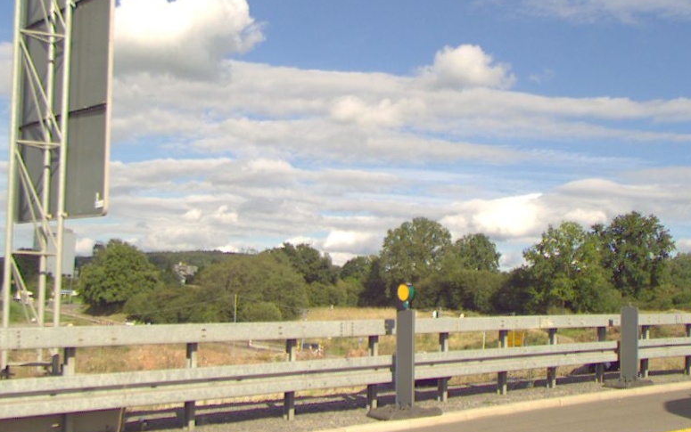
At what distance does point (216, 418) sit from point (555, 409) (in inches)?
174

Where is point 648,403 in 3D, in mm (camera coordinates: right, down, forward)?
(4008, 2405, 11701)

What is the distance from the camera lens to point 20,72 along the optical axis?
329 inches

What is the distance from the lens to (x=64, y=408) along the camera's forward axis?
7.39 meters

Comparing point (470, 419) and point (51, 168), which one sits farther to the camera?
point (470, 419)

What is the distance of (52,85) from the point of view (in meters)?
8.69

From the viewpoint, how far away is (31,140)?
8298 millimetres

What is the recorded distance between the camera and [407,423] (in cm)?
958

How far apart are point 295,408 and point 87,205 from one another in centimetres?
343

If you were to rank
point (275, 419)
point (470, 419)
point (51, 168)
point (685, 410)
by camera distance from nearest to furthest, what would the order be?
point (51, 168) → point (275, 419) → point (470, 419) → point (685, 410)

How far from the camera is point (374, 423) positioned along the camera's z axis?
363 inches

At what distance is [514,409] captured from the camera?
1096 centimetres

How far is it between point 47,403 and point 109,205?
173 cm

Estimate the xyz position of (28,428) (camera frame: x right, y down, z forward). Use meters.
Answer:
(-2.85, 1.84, 7.75)

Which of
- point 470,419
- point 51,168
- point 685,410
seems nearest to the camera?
point 51,168

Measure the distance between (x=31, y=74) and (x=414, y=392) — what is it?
640 centimetres

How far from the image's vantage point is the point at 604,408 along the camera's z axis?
1121 cm

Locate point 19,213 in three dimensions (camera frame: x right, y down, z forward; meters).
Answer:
(-3.45, -0.03, 9.27)

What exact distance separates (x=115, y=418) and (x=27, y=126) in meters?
3.13

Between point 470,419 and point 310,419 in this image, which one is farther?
point 470,419

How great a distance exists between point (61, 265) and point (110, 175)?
42.4 inches

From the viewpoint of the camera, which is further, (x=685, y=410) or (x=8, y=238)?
(x=685, y=410)

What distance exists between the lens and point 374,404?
10.6 m
